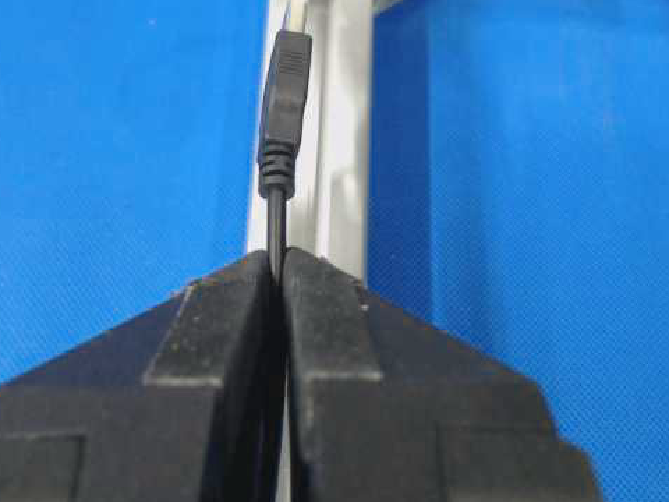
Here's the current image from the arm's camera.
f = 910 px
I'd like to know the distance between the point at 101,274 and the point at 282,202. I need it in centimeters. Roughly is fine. I get 11 cm.
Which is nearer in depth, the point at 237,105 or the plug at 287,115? The plug at 287,115 sits closer.
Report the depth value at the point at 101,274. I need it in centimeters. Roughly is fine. I'd say 24 cm.
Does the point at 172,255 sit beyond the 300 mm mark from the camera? no
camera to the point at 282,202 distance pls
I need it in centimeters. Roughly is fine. It's 15 cm away.
